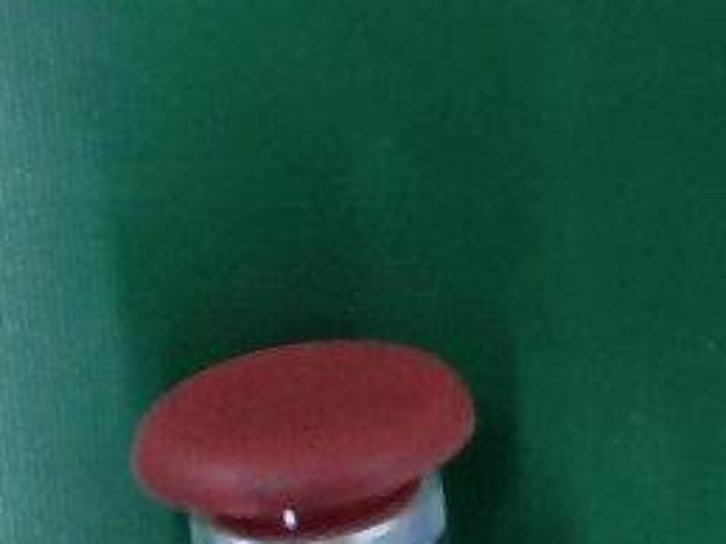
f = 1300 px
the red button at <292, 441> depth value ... 14.4 centimeters
